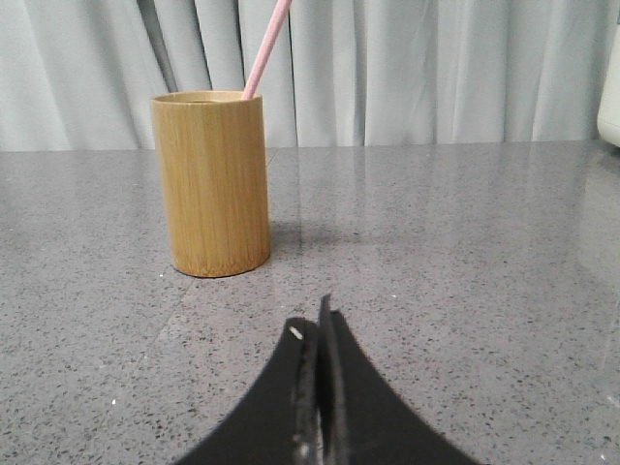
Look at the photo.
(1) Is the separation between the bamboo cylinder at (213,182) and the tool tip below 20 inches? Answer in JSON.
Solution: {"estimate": true}
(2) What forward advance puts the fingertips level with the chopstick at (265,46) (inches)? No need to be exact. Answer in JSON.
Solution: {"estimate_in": 10}
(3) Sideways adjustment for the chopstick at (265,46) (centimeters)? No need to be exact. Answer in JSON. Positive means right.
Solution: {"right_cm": -3}
